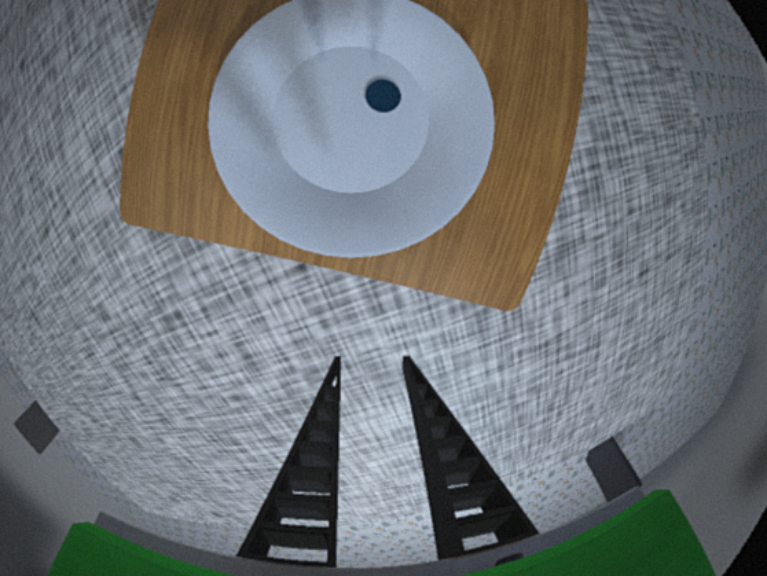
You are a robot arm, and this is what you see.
After going 4 cm forward, am I still short of the plate at pixel (329, 135)?
(A) Yes
(B) No
A
Compute the lateral displacement of the coin at pixel (382, 95) from the center of the fingertips. (Unit: centimeters)
Right by 0.9 cm.
Tell me how the hand must move, in its own frame, to be at the point at (131, 215).
(A) right by 16.4 cm; down by 4.9 cm; forward by 8.7 cm
(B) right by 16.4 cm; up by 4.9 cm; forward by 8.7 cm
(C) left by 16.4 cm; up by 4.9 cm; forward by 8.7 cm
(D) left by 16.4 cm; down by 4.9 cm; forward by 8.7 cm
C
In the wrist-mounted camera's picture, how far above or below the tool's aim does the coin at pixel (382, 95) appear?
(A) down by 11.0 cm
(B) up by 11.0 cm
B
How far does the plate at pixel (329, 135) sit to either side of the jaws? (Unit: centimeters)
Left by 1.9 cm.
Measure the gap from the fingertips to the point at (318, 22).
(A) 36.5 cm
(B) 17.1 cm
(C) 8.0 cm
B
How far is the point at (204, 439) displaced sideways from the gripper fingers?
(A) left by 15.9 cm
(B) right by 15.9 cm
A
